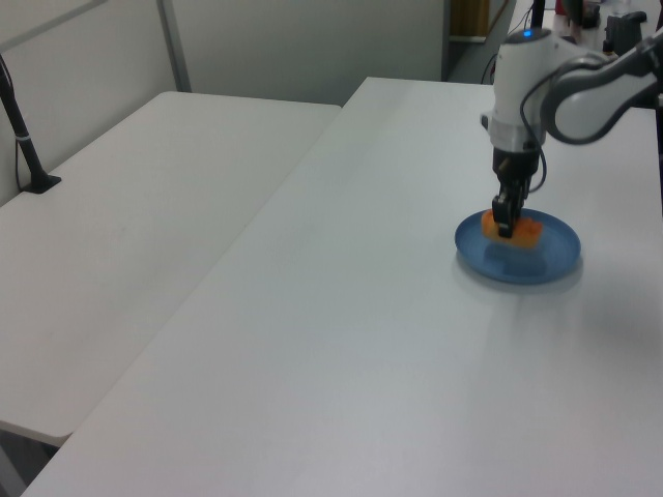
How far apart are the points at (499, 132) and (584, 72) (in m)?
0.169
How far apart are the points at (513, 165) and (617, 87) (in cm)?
22.8
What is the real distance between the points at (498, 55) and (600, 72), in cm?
16.9
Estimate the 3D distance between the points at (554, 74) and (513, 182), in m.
0.190
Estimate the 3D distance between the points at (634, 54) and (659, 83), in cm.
5.2
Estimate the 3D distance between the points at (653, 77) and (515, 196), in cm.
31.0
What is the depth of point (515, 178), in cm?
105.3
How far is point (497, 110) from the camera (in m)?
1.009
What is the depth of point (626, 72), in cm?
83.3
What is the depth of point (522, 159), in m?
1.032
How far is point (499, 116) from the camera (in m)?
1.005
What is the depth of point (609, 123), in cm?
87.2
